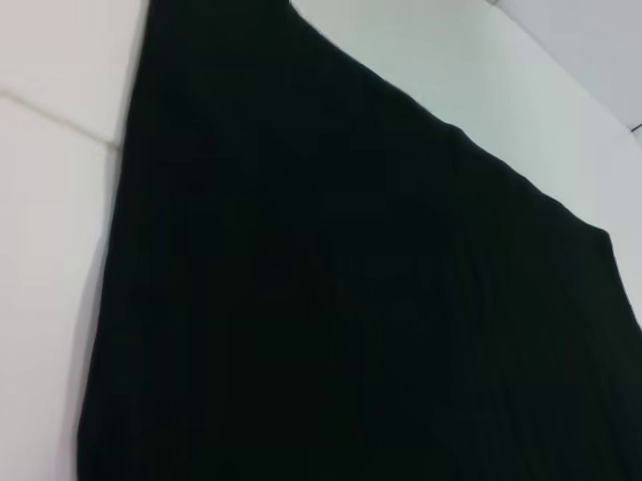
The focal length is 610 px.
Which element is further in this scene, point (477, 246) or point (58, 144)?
point (477, 246)

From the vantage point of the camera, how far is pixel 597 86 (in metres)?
0.966

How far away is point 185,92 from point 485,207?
27.3 cm

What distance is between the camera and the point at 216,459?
0.748ft

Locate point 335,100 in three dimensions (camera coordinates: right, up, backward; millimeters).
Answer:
(15, 101, -428)

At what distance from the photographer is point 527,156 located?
0.625 m

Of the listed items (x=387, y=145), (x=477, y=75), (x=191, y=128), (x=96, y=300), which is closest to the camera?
(x=96, y=300)

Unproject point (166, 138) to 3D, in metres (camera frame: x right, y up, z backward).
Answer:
(-0.072, 0.052, -0.300)

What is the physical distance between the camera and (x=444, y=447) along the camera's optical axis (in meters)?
0.314

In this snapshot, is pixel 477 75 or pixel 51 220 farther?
pixel 477 75

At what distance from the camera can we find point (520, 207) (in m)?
0.544

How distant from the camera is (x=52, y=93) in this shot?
0.893ft

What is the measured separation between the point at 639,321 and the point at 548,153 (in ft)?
0.652

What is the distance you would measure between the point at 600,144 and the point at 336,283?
65.5 centimetres

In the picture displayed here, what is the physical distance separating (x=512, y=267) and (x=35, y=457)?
0.372 meters

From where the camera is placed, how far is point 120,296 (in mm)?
238

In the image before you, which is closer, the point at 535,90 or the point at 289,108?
the point at 289,108

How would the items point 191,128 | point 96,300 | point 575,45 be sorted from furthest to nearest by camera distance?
point 575,45, point 191,128, point 96,300

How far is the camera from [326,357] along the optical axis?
0.957 feet

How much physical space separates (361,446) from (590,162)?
1.998ft

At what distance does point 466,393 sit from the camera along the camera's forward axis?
1.153ft

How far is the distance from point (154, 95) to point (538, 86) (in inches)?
24.11

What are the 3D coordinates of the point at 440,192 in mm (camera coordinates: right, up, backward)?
(95, 39, -460)
